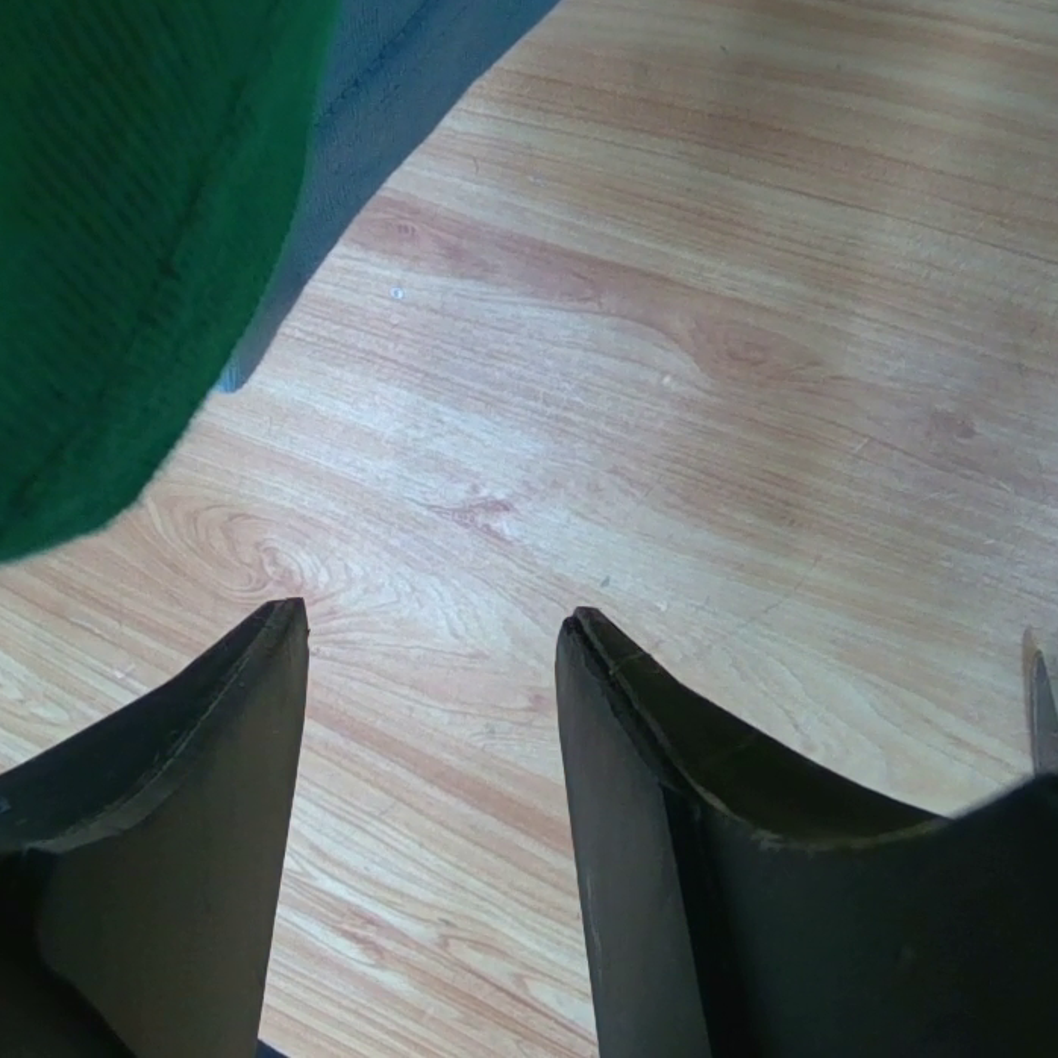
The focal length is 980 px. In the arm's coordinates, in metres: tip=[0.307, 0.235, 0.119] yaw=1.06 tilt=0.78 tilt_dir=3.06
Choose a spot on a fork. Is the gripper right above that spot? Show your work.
Fork: pixel (1045, 714)
Going straight down, the gripper lands at: (589, 506)
Gap right in the image ≈ 0.103 m
Gap up in the image ≈ -0.040 m
Image right, in the arm's axes = (cos(yaw), sin(yaw)) = (cos(1.06), sin(1.06)) = (0.489, 0.872)
Image up, in the arm's axes = (-sin(yaw), cos(yaw)) = (-0.872, 0.489)
Move = gap right · image right + gap up · image up = 0.103 · (0.489, 0.872) + (-0.040) · (-0.872, 0.489) = (0.085, 0.070) m
New position = tip + move = (0.307, 0.235) + (0.085, 0.070) = (0.392, 0.305) m
Length of the move = √(0.085² + 0.070²) = 0.110 m
Lined up (within 0.02 m)? 0.110 ≥ 0.02, so no
